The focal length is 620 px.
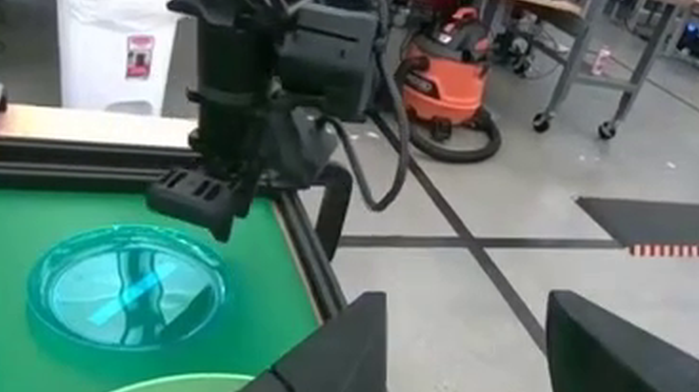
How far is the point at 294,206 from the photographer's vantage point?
26.15 inches

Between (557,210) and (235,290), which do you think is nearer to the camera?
(235,290)

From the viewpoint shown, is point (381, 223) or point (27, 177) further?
point (381, 223)

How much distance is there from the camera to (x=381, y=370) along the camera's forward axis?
0.09 meters

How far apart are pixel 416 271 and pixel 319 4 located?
5.687ft

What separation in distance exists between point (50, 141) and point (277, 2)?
1.162 ft

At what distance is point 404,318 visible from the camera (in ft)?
6.25

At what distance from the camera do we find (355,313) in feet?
0.31

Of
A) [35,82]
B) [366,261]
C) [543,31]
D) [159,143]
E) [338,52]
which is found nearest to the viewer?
[338,52]

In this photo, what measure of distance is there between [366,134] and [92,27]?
51.30 inches

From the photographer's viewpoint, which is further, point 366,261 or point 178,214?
point 366,261

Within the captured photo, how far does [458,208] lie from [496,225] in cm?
17.6

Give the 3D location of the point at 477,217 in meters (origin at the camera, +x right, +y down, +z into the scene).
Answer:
(0.540, 0.093, 2.557)

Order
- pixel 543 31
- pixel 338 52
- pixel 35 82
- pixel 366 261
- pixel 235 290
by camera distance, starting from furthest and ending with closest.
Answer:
pixel 543 31 → pixel 35 82 → pixel 366 261 → pixel 235 290 → pixel 338 52

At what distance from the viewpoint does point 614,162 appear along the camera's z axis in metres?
3.47

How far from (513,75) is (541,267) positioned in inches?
97.79

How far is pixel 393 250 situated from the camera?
7.261ft

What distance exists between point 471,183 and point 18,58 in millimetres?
2020

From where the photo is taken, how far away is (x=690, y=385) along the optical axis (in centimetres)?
6.6

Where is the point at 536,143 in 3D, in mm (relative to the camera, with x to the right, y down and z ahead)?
(1070, -298, 3450)

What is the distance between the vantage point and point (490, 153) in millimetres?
3147

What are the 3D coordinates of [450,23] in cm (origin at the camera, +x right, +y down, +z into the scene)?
(52.9, -89.2, 318.2)

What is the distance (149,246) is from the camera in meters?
0.57
